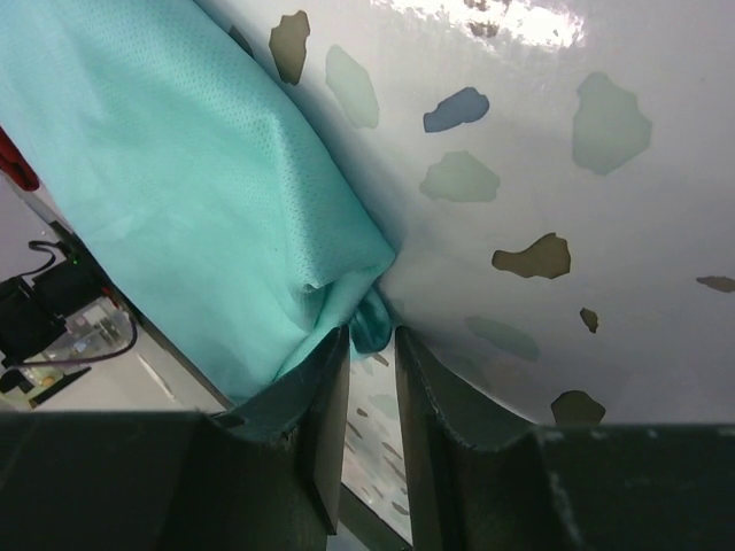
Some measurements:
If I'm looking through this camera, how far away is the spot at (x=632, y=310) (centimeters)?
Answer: about 8.4 cm
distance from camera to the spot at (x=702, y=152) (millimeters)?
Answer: about 62 mm
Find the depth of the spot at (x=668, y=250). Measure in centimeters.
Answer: about 7.3 cm
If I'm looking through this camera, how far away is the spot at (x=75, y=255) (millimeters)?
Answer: about 564 mm
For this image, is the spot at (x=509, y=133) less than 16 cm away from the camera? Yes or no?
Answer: yes
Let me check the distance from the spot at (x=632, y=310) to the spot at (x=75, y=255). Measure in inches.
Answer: about 25.4 in
